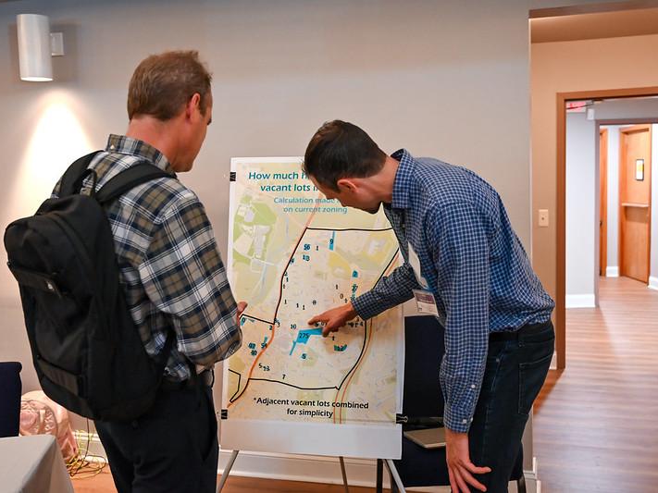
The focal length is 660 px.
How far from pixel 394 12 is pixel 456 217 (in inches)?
67.8

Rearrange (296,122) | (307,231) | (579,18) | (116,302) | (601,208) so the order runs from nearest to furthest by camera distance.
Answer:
(116,302) → (307,231) → (296,122) → (579,18) → (601,208)

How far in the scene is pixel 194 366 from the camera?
1.48 meters

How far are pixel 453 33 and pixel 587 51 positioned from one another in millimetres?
2474

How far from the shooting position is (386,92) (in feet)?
9.50

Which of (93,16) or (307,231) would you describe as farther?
(93,16)

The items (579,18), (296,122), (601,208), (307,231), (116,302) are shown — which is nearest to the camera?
(116,302)

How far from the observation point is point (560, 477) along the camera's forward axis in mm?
3107

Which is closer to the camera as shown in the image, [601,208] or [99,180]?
[99,180]

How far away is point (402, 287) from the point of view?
6.93 ft

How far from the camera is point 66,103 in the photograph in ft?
10.9

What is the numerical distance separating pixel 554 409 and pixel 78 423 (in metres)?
2.83

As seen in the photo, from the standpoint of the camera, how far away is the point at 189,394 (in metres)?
1.50

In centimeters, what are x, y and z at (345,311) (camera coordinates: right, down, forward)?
(6, 23, 230)

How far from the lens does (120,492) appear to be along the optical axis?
1.64 m

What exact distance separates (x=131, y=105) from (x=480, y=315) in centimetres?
93

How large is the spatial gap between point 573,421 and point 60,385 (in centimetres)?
333

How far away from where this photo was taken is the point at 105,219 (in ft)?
4.32

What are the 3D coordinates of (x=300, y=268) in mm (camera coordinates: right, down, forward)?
(-108, 84, 2477)

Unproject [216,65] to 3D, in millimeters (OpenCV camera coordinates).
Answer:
(-530, -851, 3085)

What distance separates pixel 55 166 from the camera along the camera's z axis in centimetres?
337

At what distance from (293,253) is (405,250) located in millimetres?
821
